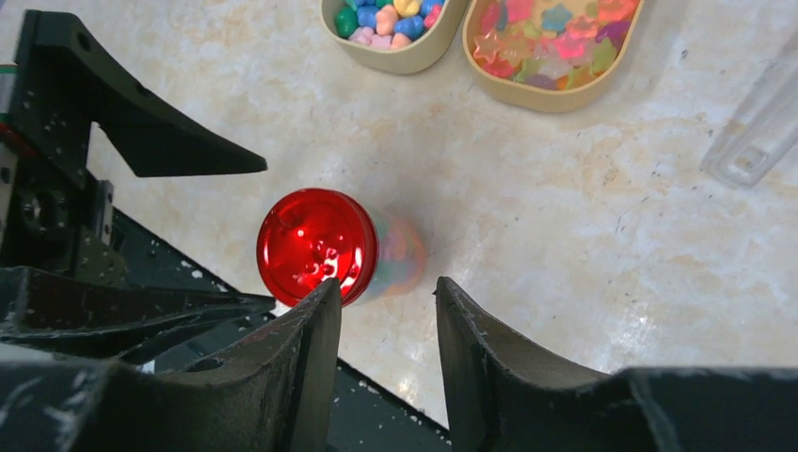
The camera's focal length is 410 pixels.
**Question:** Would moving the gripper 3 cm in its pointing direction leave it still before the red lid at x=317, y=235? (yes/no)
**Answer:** Yes

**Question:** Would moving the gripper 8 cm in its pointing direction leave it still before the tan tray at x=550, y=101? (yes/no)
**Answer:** Yes

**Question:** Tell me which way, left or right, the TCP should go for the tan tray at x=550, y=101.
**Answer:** Right, that's it.

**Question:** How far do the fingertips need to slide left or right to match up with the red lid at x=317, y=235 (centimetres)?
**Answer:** Maybe 4 cm to the left.

